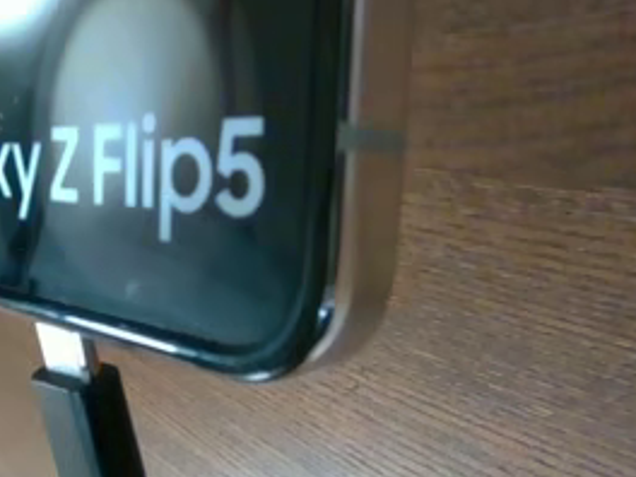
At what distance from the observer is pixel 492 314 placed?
7.38 inches

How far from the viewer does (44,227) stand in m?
0.068

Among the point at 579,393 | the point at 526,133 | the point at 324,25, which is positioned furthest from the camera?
the point at 526,133

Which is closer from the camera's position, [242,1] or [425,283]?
[242,1]

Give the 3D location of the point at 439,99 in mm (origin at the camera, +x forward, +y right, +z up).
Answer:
(214, 29, 35)

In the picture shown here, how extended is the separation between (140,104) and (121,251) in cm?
1.2

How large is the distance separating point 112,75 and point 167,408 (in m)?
0.227

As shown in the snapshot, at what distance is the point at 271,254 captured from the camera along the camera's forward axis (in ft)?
0.172

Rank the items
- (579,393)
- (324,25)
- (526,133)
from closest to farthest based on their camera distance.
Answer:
(324,25), (579,393), (526,133)

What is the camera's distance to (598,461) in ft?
0.537

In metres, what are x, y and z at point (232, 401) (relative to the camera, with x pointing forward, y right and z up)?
(0.247, -0.027, -0.052)

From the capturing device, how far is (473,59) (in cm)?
20.9

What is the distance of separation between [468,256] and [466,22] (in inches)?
2.41

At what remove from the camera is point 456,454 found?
18.5 centimetres

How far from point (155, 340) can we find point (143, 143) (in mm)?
15

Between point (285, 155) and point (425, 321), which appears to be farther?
point (425, 321)

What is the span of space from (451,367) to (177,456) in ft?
0.375

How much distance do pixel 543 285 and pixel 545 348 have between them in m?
0.013

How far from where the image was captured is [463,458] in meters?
0.184

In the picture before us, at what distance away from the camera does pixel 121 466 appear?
0.280 feet

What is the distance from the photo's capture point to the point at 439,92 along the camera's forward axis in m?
0.214

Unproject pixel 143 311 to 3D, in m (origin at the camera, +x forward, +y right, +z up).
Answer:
(0.060, -0.014, -0.006)
